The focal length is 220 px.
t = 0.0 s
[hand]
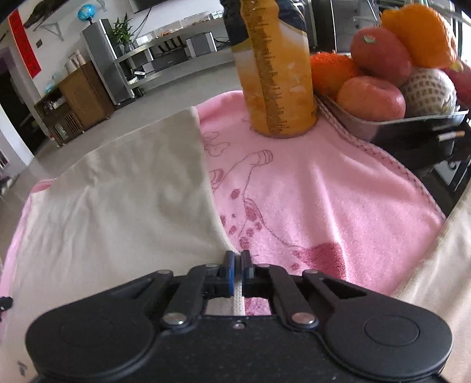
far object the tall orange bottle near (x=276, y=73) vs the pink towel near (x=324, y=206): The tall orange bottle
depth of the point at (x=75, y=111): 1581 mm
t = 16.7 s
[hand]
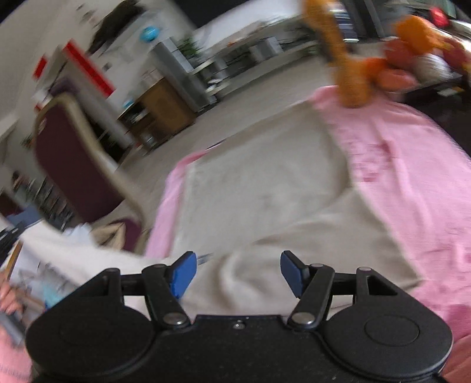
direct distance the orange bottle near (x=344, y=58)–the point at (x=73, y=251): 769 mm
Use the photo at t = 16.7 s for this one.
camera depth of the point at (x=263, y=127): 551 mm
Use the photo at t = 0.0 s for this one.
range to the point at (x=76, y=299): 156 mm
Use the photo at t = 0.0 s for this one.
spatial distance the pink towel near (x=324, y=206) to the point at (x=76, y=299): 247 mm
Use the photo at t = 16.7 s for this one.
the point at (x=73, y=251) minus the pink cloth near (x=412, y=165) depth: 160 mm
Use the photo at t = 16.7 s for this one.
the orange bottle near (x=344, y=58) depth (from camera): 343 mm
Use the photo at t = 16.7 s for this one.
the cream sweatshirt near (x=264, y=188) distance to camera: 426 mm
